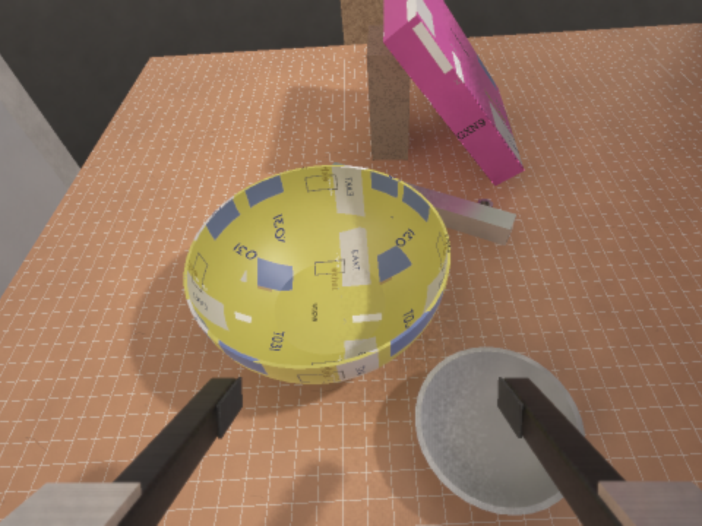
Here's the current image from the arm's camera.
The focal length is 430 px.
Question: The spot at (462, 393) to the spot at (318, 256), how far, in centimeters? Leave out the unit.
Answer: 14.8

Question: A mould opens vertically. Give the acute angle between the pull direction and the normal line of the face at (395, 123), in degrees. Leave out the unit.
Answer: 90

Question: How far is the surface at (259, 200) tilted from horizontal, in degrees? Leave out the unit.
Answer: 82

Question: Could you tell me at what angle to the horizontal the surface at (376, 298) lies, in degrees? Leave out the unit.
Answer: 1

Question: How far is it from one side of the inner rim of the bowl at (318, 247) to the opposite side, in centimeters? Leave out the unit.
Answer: 15.6

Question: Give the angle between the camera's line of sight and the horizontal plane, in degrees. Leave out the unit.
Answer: 50

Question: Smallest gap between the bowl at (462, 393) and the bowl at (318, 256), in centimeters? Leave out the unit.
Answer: 1.9

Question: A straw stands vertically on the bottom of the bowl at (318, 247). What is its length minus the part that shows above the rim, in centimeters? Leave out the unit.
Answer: 6.1

